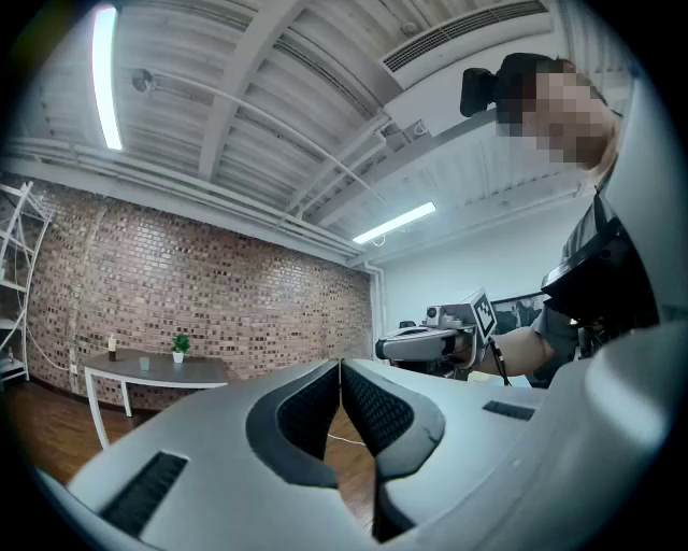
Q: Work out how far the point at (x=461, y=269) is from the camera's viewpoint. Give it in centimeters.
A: 238.6
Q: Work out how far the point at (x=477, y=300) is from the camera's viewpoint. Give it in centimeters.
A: 20.0
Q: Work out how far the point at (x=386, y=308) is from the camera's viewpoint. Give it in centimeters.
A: 324.6
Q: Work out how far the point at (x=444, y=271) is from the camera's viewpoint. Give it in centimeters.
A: 259.0
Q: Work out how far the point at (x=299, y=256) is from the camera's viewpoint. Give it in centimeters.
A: 260.3
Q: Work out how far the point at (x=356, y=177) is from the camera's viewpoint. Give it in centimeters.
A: 144.6
